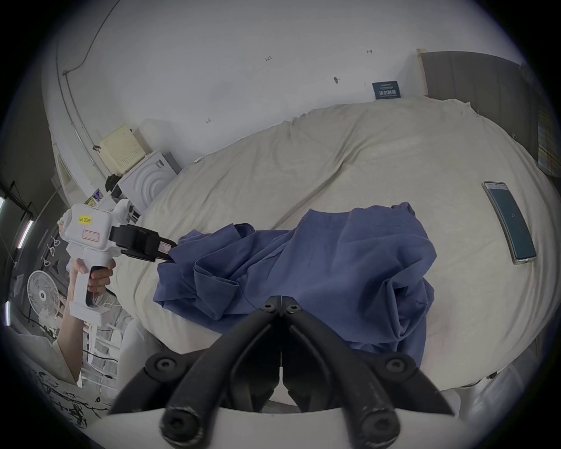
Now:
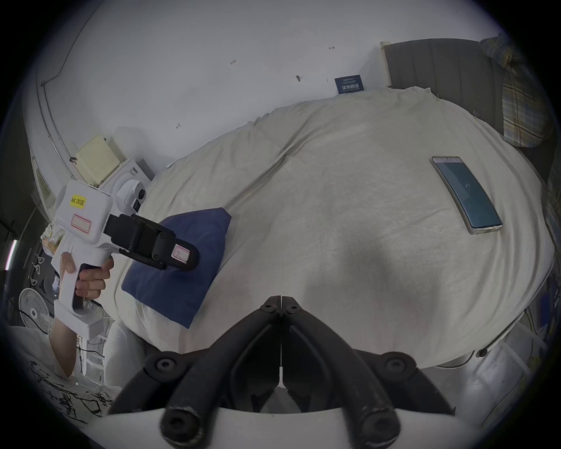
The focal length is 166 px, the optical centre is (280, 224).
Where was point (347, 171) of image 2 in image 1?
[411, 188]
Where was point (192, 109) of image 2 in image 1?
[224, 104]
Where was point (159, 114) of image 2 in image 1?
[189, 108]
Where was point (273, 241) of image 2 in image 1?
hidden
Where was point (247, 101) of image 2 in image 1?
[283, 100]
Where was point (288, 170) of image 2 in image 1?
[348, 180]
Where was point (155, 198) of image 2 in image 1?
[184, 194]
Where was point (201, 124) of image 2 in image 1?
[233, 120]
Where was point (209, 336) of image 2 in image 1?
hidden
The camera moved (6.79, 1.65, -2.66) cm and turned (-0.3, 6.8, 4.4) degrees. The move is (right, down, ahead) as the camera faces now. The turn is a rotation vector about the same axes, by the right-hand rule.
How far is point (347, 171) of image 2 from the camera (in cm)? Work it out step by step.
In image 1: (411, 188)
Lens distortion: too large to triangulate
Estimated depth ≈ 26.3 cm
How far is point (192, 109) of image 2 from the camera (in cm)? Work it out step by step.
In image 1: (224, 104)
Lens distortion: too large to triangulate
Estimated depth ≈ 93.3 cm
